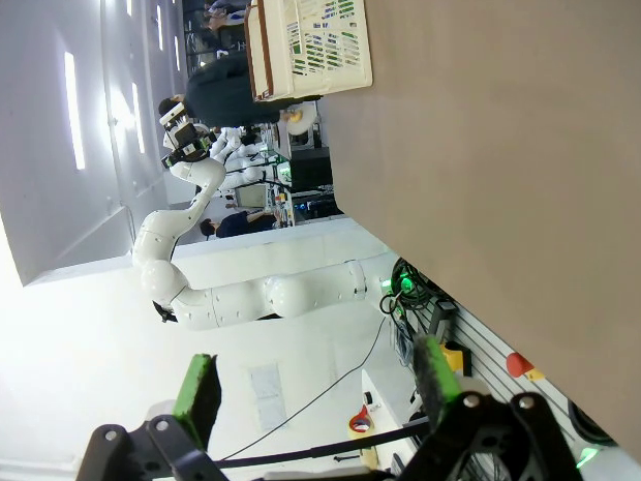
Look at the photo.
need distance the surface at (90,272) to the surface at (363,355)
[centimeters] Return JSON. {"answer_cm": 173}
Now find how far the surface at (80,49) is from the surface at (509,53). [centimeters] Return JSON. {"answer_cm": 367}
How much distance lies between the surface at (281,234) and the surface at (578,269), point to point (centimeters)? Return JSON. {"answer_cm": 175}
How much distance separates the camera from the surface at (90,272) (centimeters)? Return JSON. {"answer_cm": 180}
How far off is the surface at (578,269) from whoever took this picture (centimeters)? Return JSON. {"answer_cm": 29}
